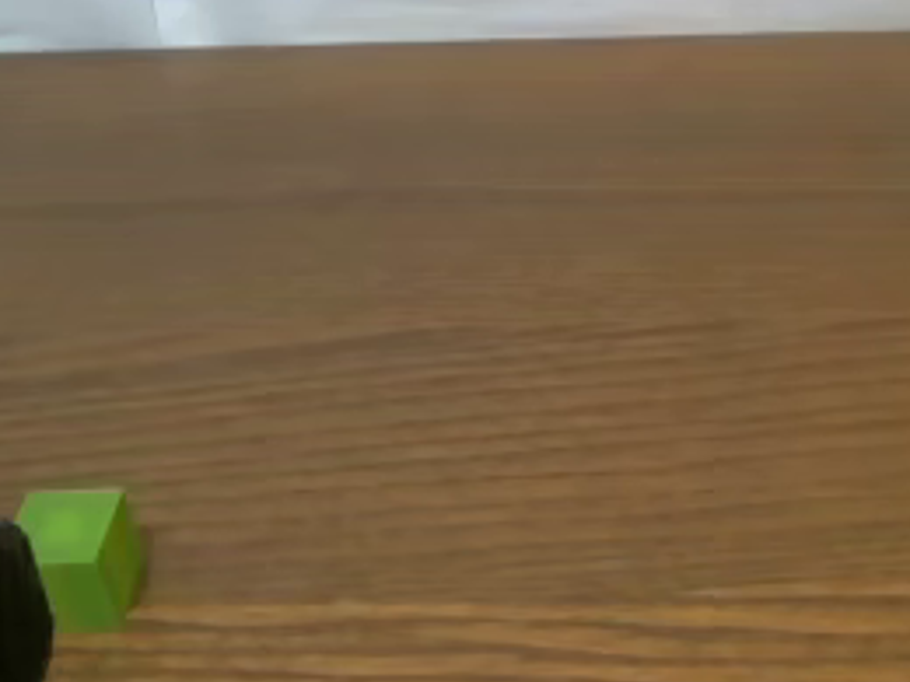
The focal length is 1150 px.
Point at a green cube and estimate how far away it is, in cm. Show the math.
Pixel: (78, 522)
Opposite edges: (66, 491), (115, 626)
Size in pixels = sqrt((115 - 66)^2 + (626 - 491)^2) = 144 px
True size: about 3.8 cm
Distance = focal length * true size / size in pixels = 1150 * 3.8 / 144 = 30.3 cm
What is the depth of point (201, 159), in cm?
52.9
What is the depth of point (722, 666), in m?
0.291
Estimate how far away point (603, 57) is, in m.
0.616
